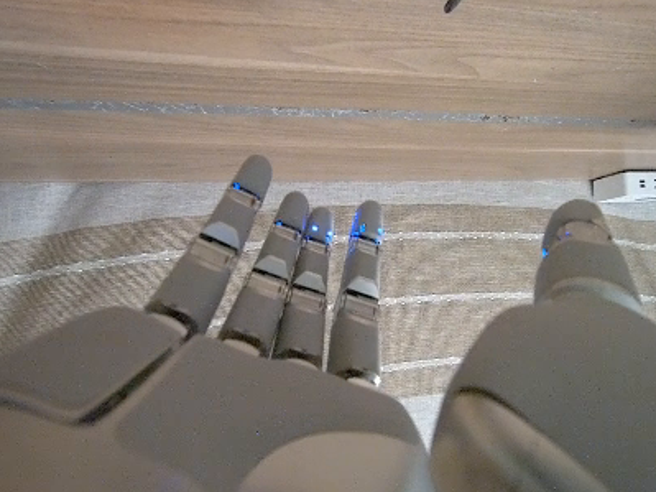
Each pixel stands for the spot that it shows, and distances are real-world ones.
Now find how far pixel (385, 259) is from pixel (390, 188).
Just about 12.0 cm.

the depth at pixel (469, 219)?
Maybe 68.8 cm.

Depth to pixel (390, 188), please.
66.6 cm, roughly.

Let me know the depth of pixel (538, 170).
About 64.2 cm.

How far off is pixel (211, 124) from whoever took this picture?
Approximately 39.0 cm.

